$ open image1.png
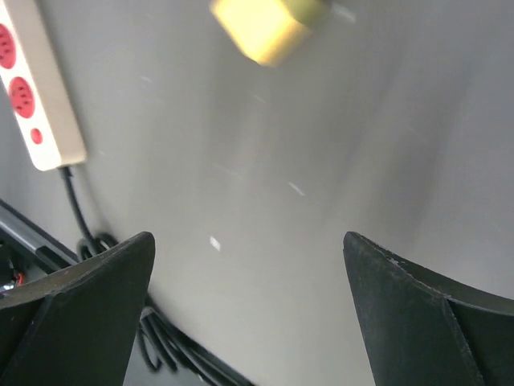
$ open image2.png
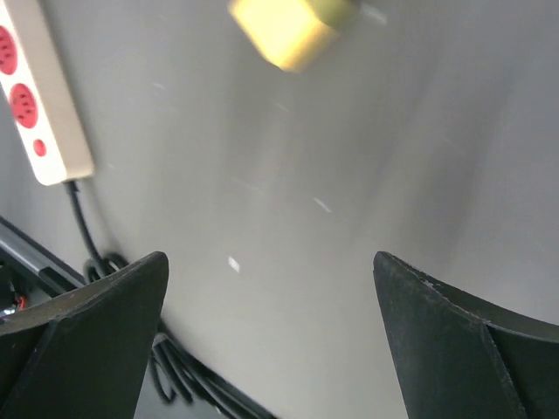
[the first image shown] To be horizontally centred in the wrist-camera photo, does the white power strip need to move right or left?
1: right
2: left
1
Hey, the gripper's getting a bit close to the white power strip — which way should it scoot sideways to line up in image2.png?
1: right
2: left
2
